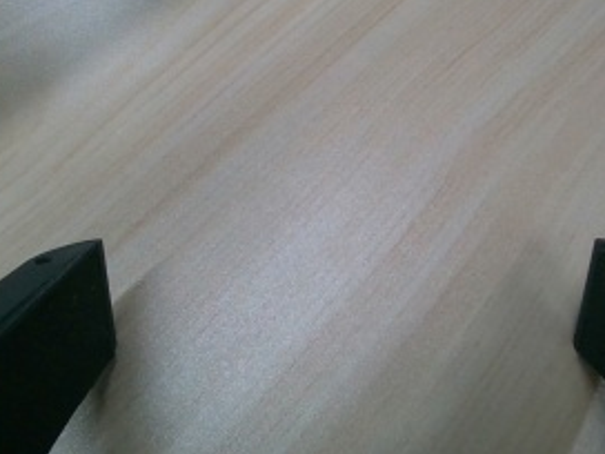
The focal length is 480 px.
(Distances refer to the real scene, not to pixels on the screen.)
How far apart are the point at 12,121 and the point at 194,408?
0.107 metres

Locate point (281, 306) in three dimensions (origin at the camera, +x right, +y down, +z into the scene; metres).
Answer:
(-0.005, 0.020, 0.123)

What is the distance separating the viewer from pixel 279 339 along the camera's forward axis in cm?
11.9

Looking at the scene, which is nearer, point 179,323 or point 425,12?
point 179,323

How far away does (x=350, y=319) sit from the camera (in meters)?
0.122

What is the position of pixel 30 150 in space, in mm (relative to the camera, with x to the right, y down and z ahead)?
(-82, -23, 144)

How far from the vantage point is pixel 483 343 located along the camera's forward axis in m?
0.119

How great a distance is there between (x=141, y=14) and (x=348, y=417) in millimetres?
150

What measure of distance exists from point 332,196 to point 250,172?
0.025 metres

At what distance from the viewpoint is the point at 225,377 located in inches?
4.55

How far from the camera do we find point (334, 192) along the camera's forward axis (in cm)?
13.7

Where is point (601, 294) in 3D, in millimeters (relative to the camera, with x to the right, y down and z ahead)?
(54, 12, 87)

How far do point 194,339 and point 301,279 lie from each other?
3.1cm

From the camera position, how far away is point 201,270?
0.127 metres

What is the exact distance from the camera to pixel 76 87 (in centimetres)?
15.5

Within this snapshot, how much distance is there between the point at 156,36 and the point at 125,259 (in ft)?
0.274

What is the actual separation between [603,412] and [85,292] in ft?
0.330

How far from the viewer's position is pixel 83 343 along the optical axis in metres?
0.079

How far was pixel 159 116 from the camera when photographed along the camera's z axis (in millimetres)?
149
